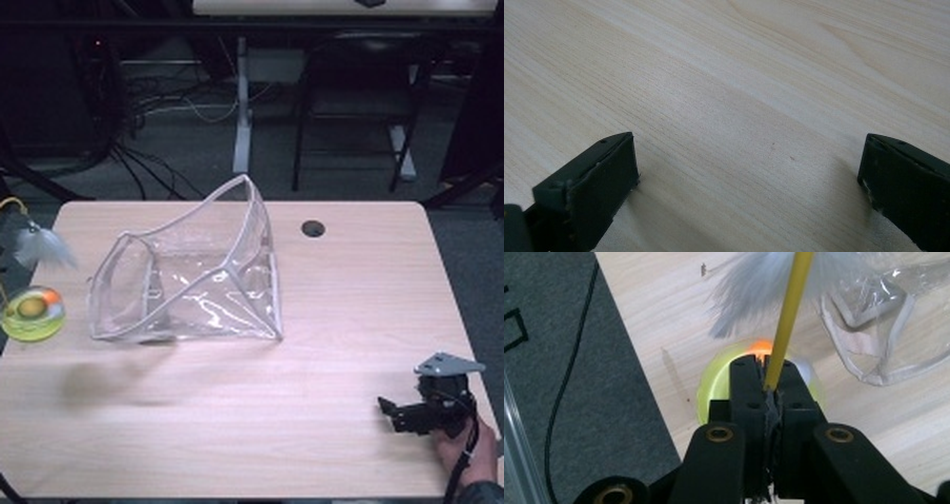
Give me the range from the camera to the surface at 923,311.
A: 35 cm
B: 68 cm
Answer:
A
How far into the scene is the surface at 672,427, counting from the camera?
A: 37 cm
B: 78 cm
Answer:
A
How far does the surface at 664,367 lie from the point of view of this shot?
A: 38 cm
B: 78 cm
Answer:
A
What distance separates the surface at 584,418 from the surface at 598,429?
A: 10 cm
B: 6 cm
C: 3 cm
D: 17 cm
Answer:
B
